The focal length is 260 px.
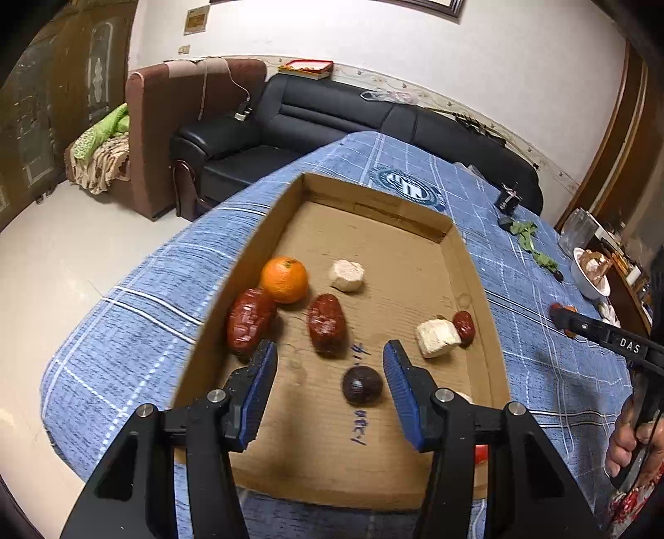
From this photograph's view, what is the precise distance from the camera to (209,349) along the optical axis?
12.9 centimetres

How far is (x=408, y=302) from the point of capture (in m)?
0.224

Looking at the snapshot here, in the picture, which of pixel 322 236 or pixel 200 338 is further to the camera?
pixel 322 236

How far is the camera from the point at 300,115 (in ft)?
4.143

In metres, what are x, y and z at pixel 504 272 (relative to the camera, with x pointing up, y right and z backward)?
(0.010, 0.261, -0.318)

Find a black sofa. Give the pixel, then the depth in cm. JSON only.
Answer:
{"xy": [316, 120], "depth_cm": 125.3}

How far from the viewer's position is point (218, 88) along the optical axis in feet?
3.453

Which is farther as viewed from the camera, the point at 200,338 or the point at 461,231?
the point at 461,231

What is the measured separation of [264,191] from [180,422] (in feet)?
0.907

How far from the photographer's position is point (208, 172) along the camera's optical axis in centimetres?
105.6

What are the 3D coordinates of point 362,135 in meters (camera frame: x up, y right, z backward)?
(0.368, 0.081, -0.577)

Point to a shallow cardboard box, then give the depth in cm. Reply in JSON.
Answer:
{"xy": [456, 266], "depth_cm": 26.4}

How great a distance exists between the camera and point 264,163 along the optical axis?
1171 mm

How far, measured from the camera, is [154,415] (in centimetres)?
6.0

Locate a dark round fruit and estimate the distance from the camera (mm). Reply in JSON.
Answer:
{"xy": [361, 384], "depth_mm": 141}

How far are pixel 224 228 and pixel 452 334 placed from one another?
0.221 metres

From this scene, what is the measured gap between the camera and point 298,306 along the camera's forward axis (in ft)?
0.626

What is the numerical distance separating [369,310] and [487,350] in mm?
108

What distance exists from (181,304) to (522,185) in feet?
5.222

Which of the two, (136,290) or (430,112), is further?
(430,112)
